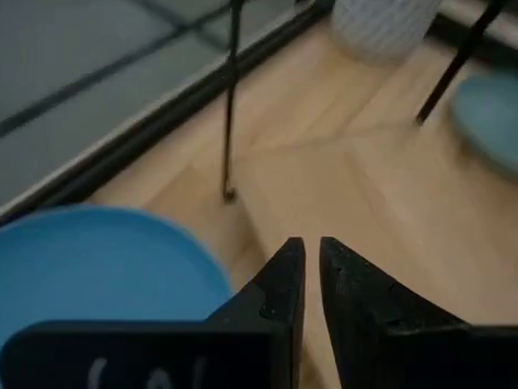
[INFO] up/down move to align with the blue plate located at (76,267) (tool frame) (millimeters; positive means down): 77
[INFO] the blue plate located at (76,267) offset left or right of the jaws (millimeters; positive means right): -157
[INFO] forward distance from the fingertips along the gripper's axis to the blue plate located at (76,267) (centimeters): 11.8
